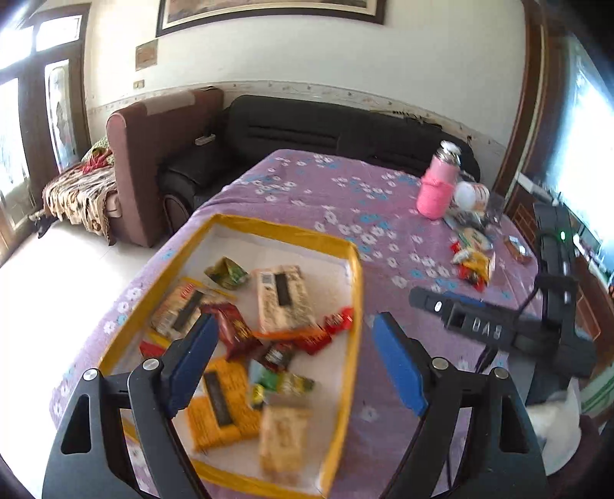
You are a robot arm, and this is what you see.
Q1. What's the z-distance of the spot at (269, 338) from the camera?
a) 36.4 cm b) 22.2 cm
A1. b)

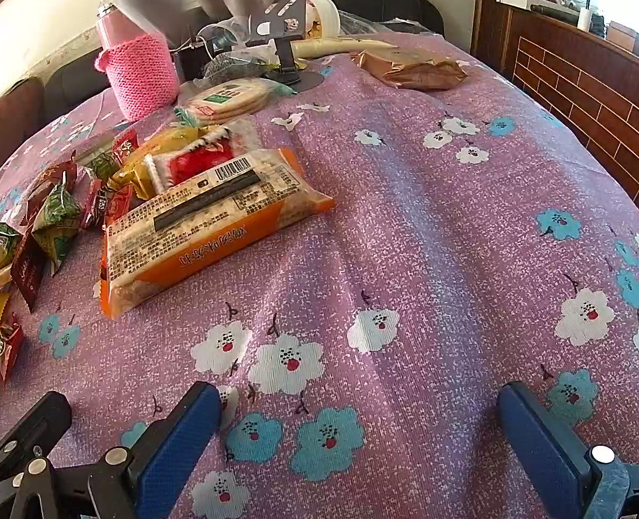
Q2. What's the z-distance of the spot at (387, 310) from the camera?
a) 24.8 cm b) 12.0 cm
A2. b)

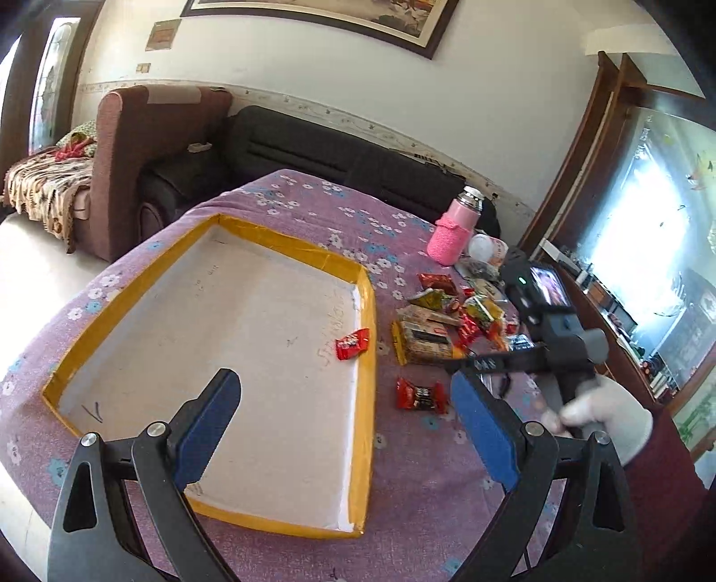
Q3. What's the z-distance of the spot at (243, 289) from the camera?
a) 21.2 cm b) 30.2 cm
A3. b)

